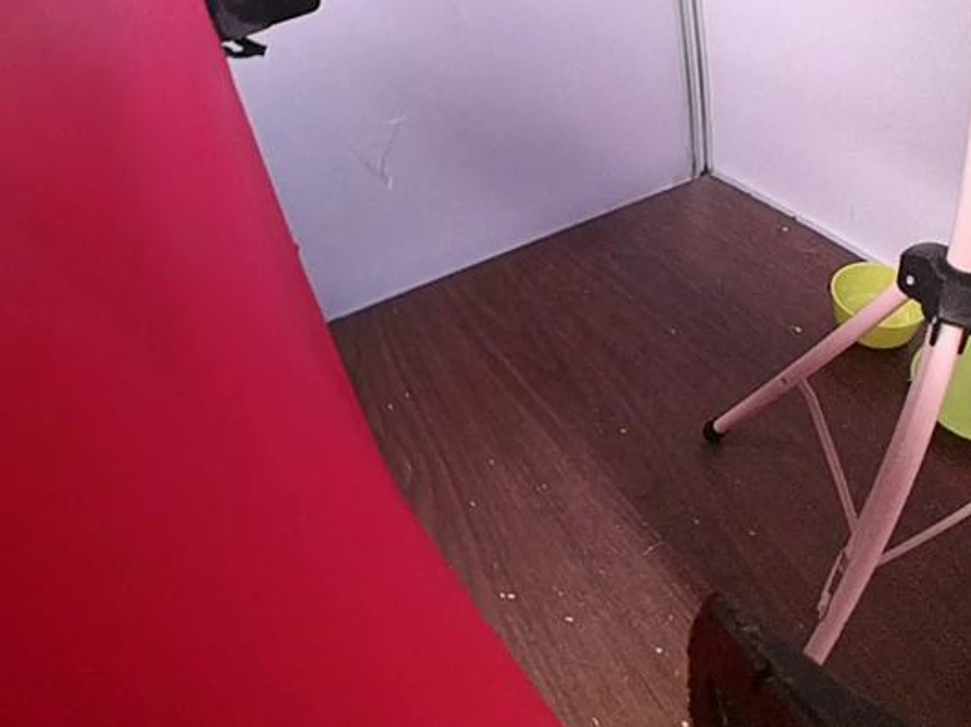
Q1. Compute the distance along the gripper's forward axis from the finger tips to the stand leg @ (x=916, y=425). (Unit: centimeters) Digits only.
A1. 11.8

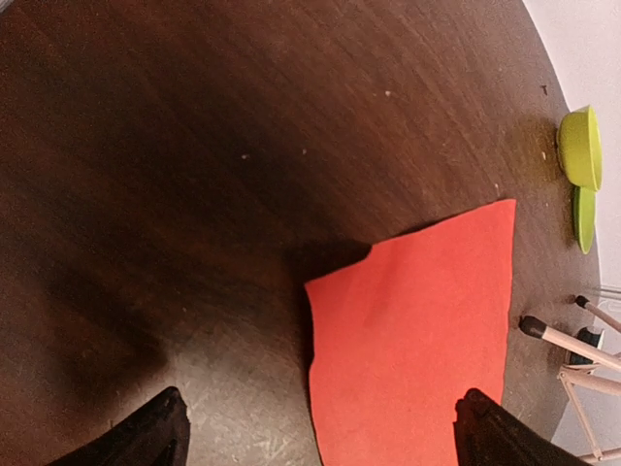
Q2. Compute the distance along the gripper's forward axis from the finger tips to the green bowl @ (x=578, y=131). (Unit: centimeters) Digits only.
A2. 24.9

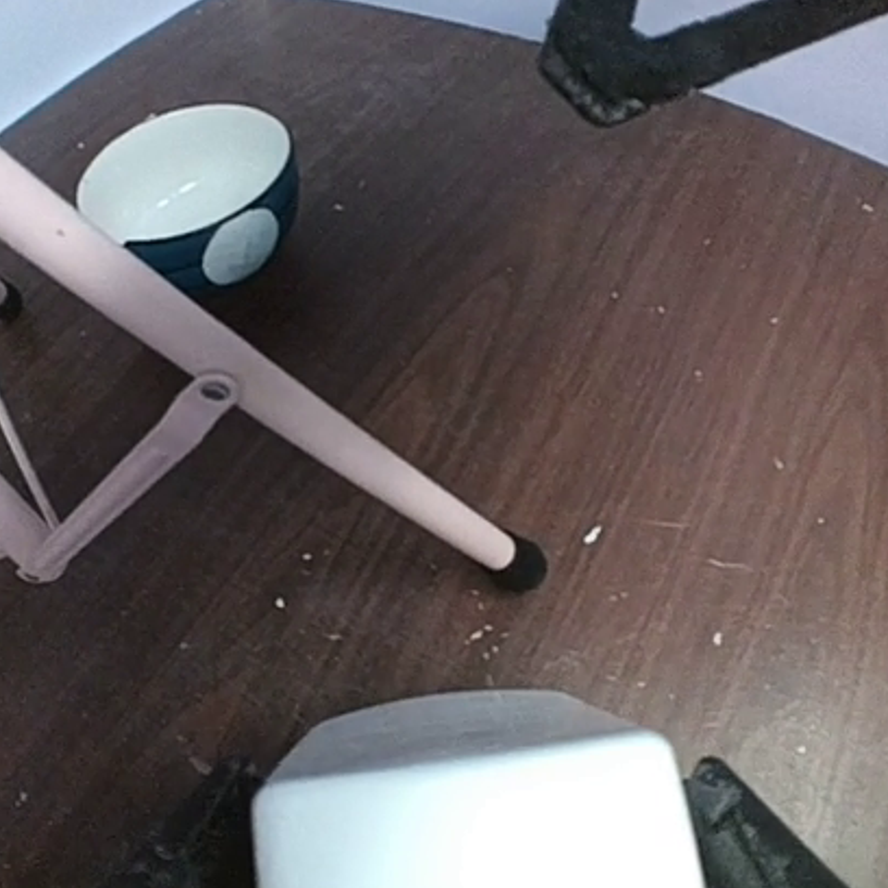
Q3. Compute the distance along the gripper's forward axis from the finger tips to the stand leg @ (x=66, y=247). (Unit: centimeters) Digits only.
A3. 5.9

